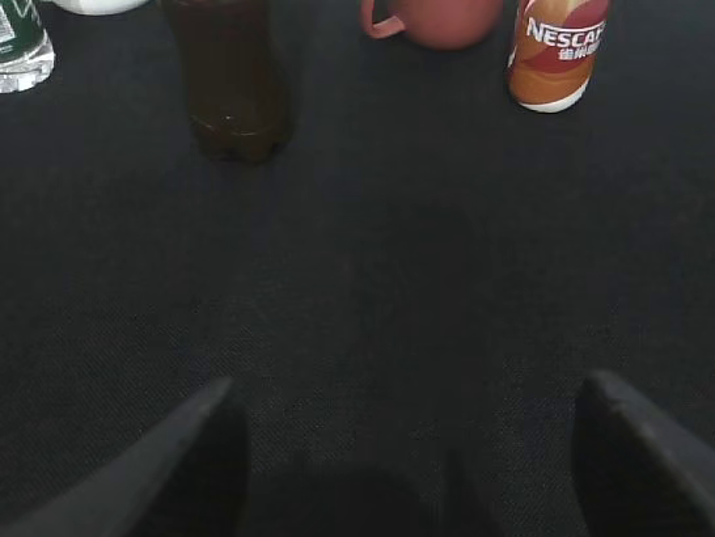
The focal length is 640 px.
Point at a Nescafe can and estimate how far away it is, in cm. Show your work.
Position in the image: (561, 53)
Edges: (514, 45), (595, 60)
Size in the image = sqrt((595 - 514)^2 + (60 - 45)^2) = 82 px
Physical size ≈ 4.7 cm
Depth = focal length * physical size / size in the image = 640 * 4.7 / 82 = 36.7 cm
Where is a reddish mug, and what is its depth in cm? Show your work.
Position in the image: (432, 20)
Edges: (362, 24), (495, 24)
Size in the image = 495 - 362 = 133 px
Physical size ≈ 8.5 cm
Depth = focal length * physical size / size in the image = 640 * 8.5 / 133 = 40.9 cm
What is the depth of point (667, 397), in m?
0.28
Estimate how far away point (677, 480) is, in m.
0.08
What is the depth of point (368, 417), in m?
0.27
